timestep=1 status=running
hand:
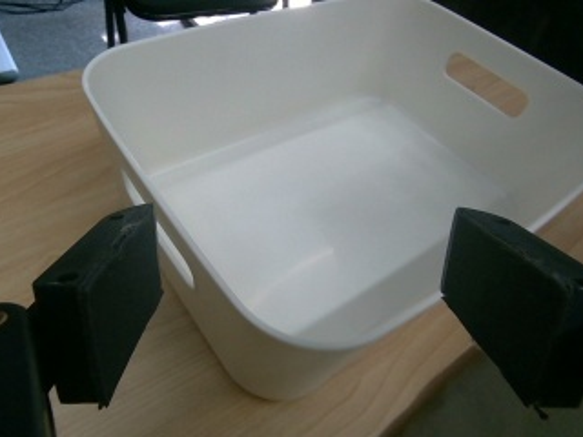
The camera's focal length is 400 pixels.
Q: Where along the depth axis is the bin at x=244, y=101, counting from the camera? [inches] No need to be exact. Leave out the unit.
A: 11
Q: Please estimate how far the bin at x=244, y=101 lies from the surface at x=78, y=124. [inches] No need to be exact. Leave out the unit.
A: 5
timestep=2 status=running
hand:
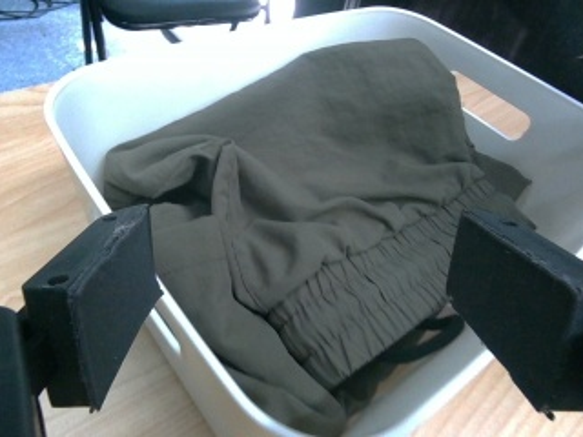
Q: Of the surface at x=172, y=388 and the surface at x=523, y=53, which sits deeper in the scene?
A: surface at x=523, y=53
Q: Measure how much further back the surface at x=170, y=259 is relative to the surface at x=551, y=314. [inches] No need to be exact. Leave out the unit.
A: 3
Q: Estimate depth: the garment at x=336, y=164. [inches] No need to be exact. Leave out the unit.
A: 11
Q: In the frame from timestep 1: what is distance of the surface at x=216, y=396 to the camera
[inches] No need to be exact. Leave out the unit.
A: 8
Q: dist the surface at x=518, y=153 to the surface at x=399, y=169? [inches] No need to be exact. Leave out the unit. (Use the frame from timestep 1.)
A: 3
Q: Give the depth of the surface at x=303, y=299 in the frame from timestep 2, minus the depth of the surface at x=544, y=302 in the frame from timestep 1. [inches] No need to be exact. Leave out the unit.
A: 4
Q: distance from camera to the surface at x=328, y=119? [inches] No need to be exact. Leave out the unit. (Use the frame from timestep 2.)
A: 11
